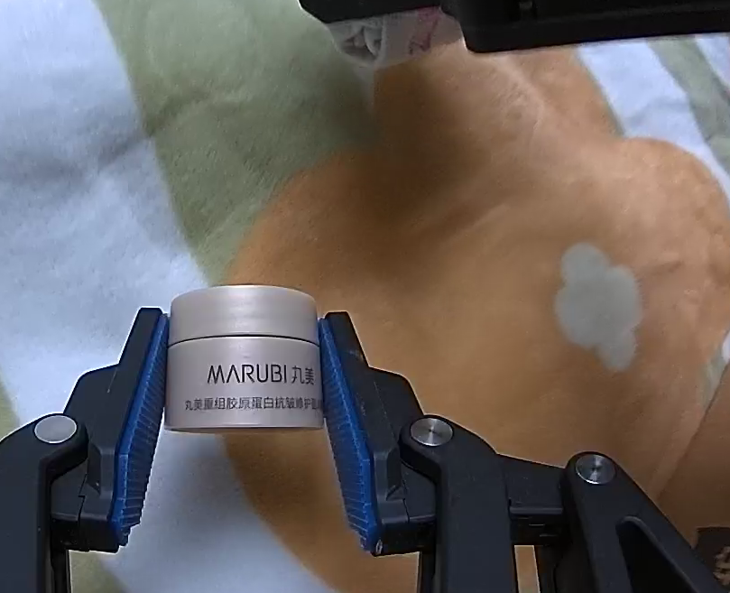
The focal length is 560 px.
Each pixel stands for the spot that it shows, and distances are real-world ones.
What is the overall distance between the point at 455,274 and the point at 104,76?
0.410ft

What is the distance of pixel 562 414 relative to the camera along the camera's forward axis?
7.40 inches

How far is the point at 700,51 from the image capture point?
0.983 ft

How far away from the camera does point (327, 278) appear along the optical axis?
0.165 metres

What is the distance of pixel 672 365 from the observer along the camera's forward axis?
22.2 centimetres

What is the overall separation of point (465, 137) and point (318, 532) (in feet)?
0.462

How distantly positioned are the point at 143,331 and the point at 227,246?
5.5cm

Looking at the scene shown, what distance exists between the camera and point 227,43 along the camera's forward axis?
0.150 m

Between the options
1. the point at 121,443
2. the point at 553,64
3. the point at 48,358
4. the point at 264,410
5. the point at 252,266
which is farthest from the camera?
the point at 553,64

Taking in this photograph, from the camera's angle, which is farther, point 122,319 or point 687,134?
point 687,134

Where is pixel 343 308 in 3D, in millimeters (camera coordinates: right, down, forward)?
(-6, 3, 164)

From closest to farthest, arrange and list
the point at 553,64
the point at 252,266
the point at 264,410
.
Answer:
1. the point at 264,410
2. the point at 252,266
3. the point at 553,64

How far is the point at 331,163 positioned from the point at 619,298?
13.0 centimetres

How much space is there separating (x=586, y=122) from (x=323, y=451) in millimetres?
183

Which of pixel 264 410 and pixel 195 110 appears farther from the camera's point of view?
pixel 195 110

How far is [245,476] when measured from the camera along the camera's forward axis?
14.6 cm

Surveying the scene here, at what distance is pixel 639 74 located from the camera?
0.261m

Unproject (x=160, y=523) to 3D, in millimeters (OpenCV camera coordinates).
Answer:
(-50, 63, 133)

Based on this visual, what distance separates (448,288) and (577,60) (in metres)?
0.146

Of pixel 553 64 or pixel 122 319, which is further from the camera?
pixel 553 64

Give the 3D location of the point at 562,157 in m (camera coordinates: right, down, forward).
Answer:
(0.085, -0.054, 0.219)

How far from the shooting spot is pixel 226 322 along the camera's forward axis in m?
0.102

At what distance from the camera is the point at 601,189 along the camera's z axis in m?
0.222
